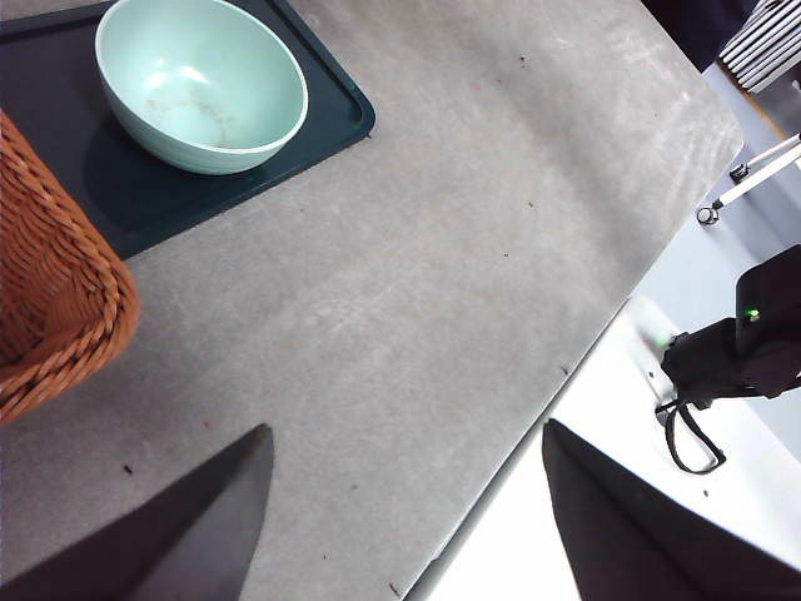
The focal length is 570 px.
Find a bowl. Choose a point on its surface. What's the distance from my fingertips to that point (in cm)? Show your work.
Where the fingertips would meet: pixel (414, 437), depth ≈ 12.3 cm
Bowl: pixel (204, 87), depth ≈ 40.0 cm
Forward = object depth - fingertip depth = 40.0 - 12.3 = 27.7 cm
Right of the fingertips ≈ -14.5 cm
Down from the fingertips ≈ -18.0 cm
Total distance = sqrt(forward^2 + right^2 + down^2) = sqrt(27.7^2 + (-14.5)^2 + (-18.0)^2) = 36.1 cm
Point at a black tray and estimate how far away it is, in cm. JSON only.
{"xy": [138, 199], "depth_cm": 34.3}
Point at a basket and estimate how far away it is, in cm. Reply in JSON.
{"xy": [68, 293], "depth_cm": 26.6}
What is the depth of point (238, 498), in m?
0.10
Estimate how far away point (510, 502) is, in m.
0.38
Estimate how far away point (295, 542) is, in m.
0.31
